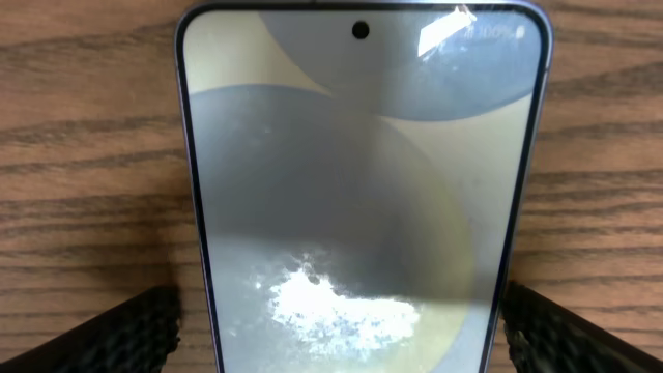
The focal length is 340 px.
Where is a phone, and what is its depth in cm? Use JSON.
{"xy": [363, 104], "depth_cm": 7.1}
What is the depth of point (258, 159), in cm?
7.5
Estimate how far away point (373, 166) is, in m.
0.08
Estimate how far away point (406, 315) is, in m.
0.09
